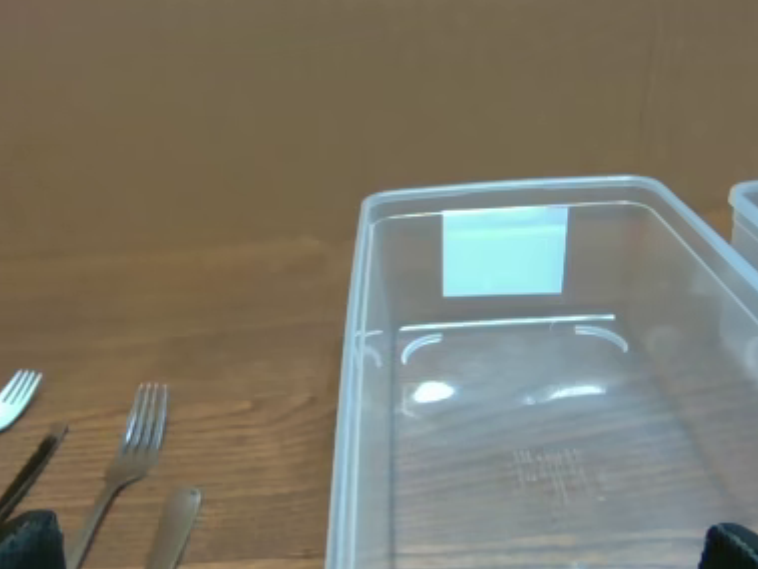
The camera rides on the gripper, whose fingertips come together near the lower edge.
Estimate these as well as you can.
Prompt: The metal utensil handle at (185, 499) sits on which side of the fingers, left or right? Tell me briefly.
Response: Left, I think.

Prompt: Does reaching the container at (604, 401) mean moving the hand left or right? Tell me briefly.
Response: The container at (604, 401)? right.

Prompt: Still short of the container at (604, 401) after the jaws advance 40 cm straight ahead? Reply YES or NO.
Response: NO

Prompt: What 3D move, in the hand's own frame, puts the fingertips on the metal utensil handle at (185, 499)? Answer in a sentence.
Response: Move 10.2 cm left, 15.9 cm down and 18.6 cm forward.

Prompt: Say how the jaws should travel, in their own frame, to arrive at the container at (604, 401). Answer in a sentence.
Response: Using the gripper's own axes, the move from the fingertips to the container at (604, 401) is 12.7 cm right, 13.9 cm down and 24.6 cm forward.

